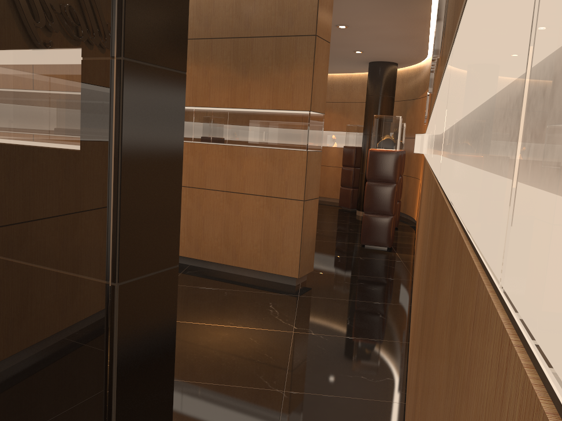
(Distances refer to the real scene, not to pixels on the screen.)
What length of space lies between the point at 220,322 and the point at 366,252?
362 centimetres

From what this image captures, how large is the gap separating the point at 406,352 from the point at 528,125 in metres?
3.87

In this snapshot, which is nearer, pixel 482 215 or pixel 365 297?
pixel 482 215

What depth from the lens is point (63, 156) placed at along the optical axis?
1.69 m

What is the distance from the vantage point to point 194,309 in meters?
4.55

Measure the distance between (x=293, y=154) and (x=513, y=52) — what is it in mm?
4935

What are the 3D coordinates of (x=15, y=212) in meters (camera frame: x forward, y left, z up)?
(1.52, 0.79, -0.01)

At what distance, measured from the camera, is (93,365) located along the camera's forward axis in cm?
198

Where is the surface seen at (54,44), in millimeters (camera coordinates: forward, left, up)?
(1600, 709, 522)

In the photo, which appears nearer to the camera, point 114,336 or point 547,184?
point 547,184

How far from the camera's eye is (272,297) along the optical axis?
16.6ft

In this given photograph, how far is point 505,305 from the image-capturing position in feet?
1.08

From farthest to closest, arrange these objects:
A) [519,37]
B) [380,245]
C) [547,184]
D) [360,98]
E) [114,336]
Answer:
[360,98]
[380,245]
[114,336]
[519,37]
[547,184]

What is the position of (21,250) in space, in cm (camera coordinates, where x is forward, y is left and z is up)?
(155, 79, -12)

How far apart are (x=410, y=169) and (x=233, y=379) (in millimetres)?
8633

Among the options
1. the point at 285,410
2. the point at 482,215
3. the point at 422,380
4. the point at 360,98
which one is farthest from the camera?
the point at 360,98

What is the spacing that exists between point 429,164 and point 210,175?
10.1 feet

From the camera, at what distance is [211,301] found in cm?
482

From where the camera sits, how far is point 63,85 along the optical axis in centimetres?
166

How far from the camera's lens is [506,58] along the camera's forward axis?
43 cm

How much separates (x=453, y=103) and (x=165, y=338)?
172 centimetres

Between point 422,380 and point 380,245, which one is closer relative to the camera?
point 422,380

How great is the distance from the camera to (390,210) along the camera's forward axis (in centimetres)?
766
